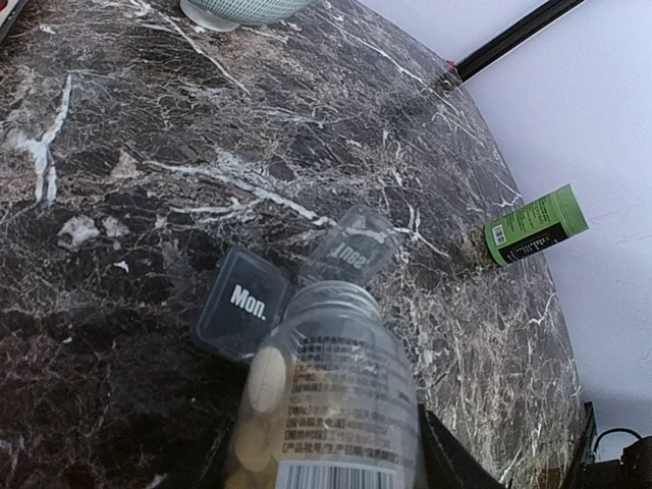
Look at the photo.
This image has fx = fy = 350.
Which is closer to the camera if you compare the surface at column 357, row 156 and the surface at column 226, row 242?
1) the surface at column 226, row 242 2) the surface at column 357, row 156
1
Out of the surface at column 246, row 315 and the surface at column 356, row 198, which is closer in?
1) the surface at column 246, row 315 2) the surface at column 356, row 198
1
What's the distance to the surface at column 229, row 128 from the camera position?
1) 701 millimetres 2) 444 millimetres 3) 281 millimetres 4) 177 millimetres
4
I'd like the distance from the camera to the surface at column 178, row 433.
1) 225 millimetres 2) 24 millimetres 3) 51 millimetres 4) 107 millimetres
4
